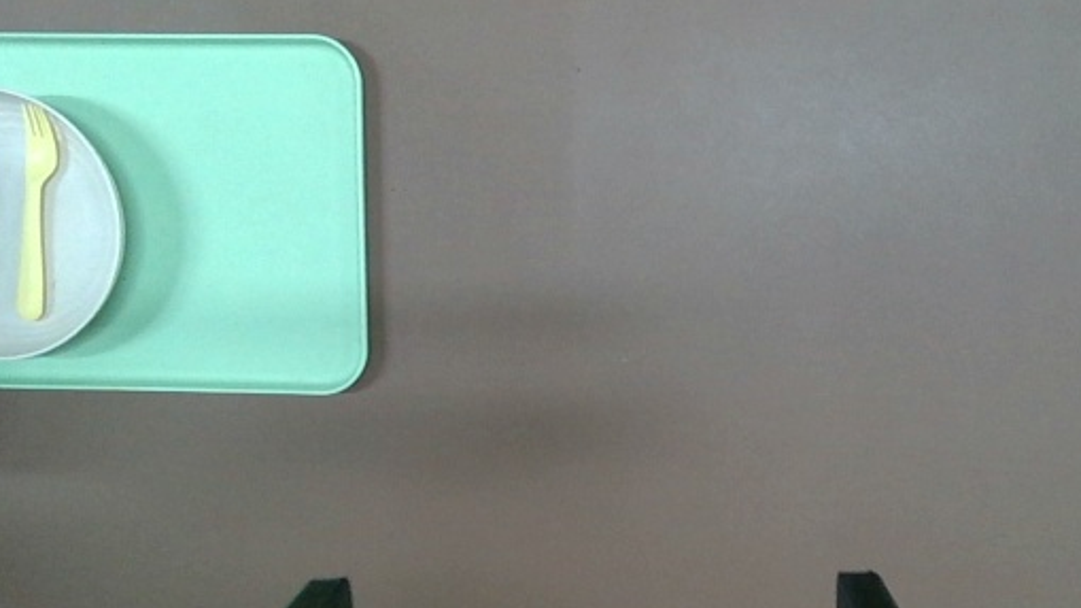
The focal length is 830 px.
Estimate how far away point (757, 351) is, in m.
0.61
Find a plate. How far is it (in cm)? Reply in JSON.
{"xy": [81, 215], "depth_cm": 61.9}
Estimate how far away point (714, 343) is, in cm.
61.4
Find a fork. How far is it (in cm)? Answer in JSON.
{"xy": [43, 147], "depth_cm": 61.1}
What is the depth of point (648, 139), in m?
0.60
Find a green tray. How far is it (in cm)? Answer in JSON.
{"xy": [228, 137], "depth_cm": 61.0}
